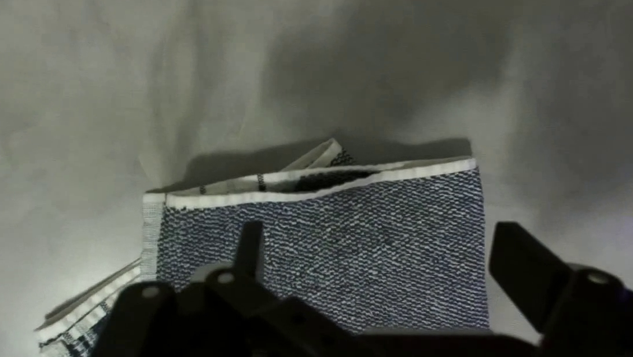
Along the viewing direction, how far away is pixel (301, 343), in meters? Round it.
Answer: It's 0.08 m away.
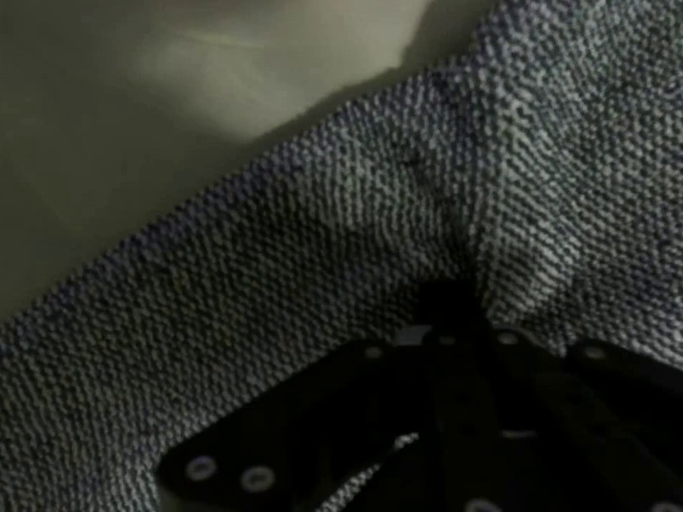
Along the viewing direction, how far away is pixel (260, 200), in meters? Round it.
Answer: It's 0.16 m away.
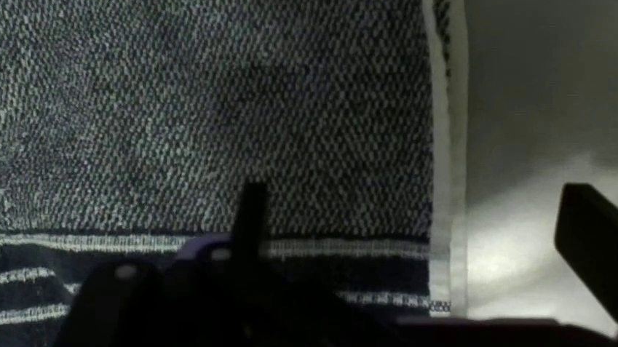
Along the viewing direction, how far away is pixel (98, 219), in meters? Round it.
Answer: It's 0.23 m away.
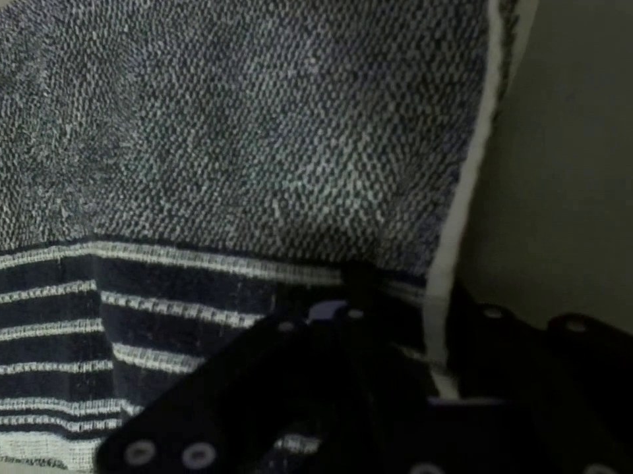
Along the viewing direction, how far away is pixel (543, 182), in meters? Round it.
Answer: It's 0.16 m away.
